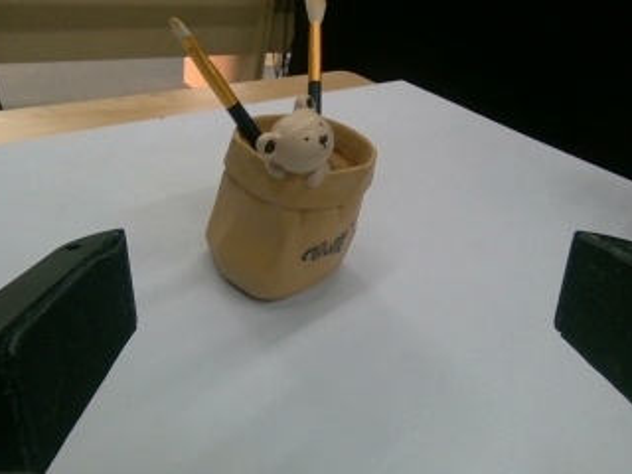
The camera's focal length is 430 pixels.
Q: How far from the camera would you say the holder near x=291, y=222 is (centimetres)? Round it.
A: 20 cm
Q: The point at x=192, y=386: less than 30 cm from camera? (yes/no)
A: yes
Q: Now find how far the holder near x=291, y=222 is from the point at x=275, y=72. I need it in centimetres. Round it.
A: 176 cm
Q: So how far away from us is the point at x=275, y=72 in this picture (centimetres)? Round it.
A: 181 cm
Q: Which lies at the greater depth: the point at x=384, y=305 or the point at x=70, y=22?
A: the point at x=70, y=22
Q: Identify whichever of the point at x=117, y=315 and the point at x=332, y=210 lies farther from the camera.
A: the point at x=332, y=210
